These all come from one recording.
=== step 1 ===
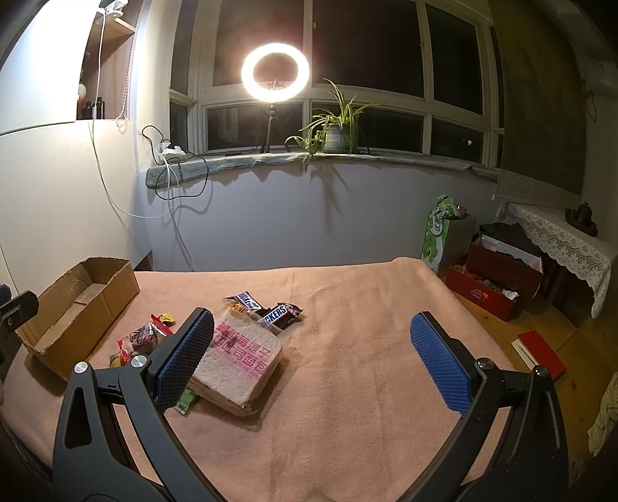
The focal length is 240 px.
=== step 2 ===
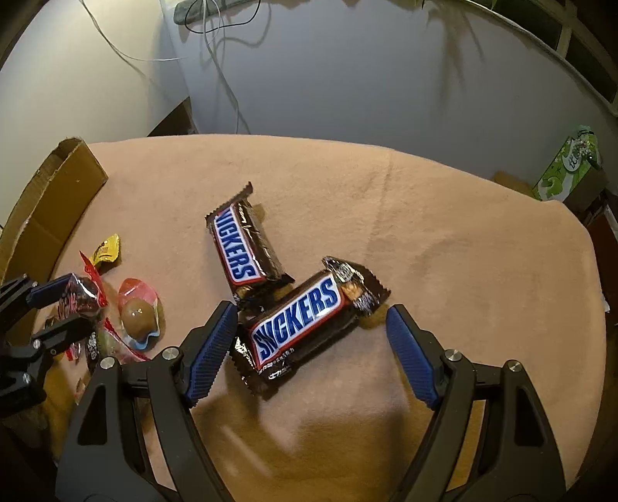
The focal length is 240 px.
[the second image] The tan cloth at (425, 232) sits 145 millimeters from the camera.
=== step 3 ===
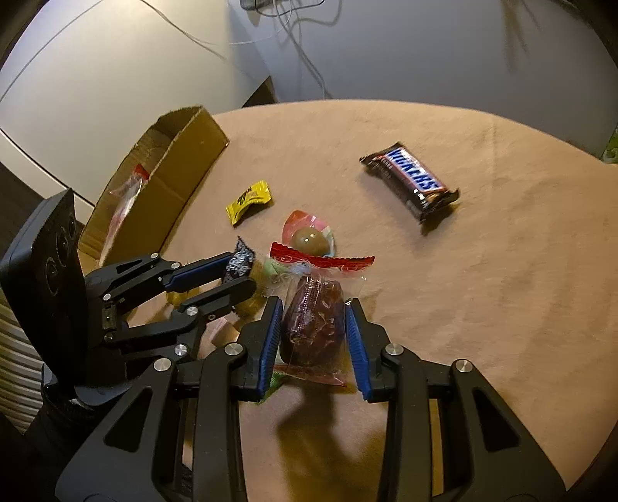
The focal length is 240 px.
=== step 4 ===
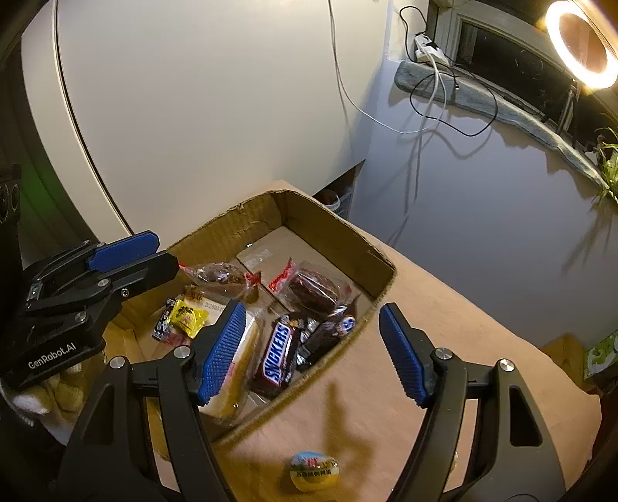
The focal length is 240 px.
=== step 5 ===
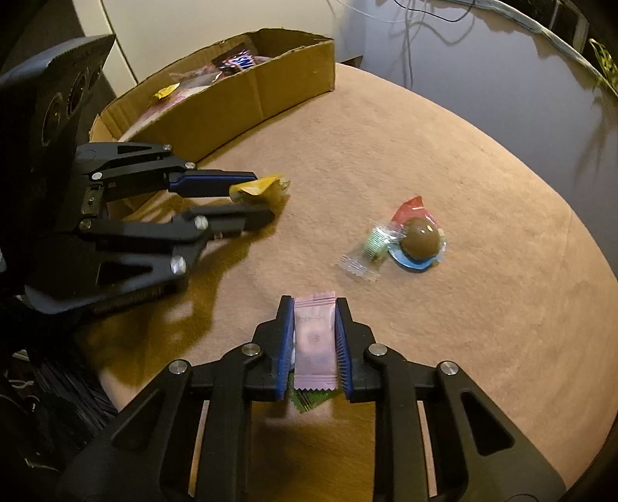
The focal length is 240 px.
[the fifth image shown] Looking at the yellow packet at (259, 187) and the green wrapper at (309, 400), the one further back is the yellow packet.
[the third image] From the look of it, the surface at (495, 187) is 140 millimeters from the camera.
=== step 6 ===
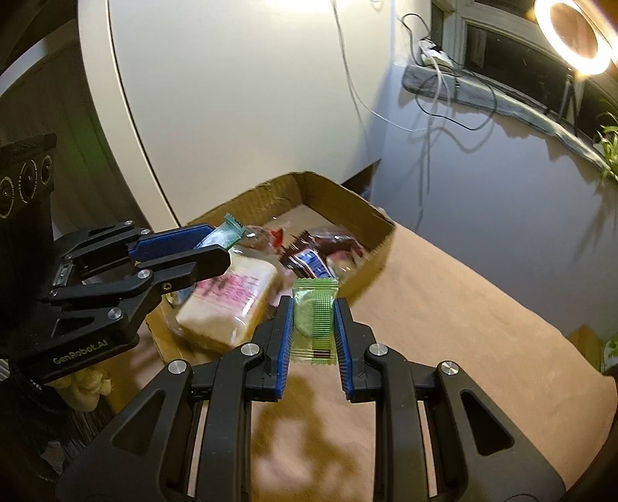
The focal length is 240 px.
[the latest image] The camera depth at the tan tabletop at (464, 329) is 215 millimeters.
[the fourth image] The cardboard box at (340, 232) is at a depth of 242 millimeters.
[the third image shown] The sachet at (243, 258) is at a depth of 162 millimeters.
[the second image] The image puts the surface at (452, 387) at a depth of 55 millimeters.
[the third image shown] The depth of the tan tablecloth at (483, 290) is 120 millimeters.
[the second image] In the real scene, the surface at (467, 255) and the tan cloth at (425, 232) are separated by 35 millimeters, point to point.
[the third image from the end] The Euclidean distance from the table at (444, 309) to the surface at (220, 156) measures 353 millimeters.
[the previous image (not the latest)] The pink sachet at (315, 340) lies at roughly 104 millimeters from the camera.
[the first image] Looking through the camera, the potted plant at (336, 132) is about 733 millimeters away.
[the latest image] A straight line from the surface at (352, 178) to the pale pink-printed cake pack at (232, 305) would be 647 millimeters long.
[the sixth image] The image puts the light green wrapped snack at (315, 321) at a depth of 113 millimeters.
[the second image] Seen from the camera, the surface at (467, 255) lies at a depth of 135 millimeters.
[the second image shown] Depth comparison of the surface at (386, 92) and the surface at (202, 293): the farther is the surface at (386, 92).
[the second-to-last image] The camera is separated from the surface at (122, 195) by 116 millimeters.
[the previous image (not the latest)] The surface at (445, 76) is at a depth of 439 millimeters.
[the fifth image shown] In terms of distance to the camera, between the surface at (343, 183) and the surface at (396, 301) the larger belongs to the surface at (343, 183).
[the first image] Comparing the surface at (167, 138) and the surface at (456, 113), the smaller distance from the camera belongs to the surface at (167, 138).
